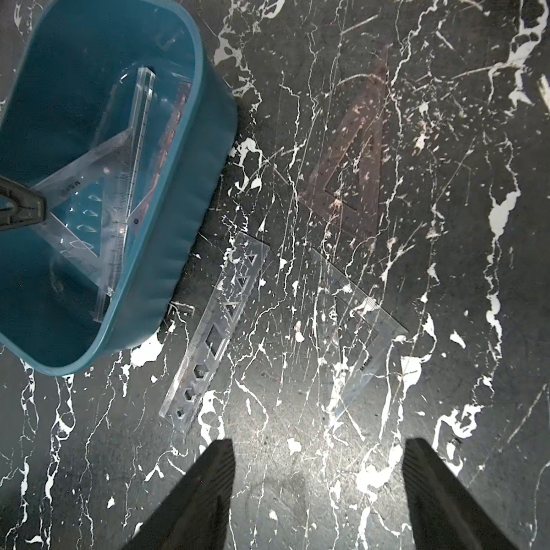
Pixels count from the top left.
Prompt: Report fingertip-to-reddish triangular ruler range. (in m) A rough figure will do. Just the number.
Response: 0.21

Prompt: Which direction, left or right, aligns the end effector with the teal plastic storage box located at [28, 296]?
Response: left

Prompt: What distance along the pointing axis separates the jaws from the teal plastic storage box? (in m) A rough figure will do. Just the number.
Response: 0.17

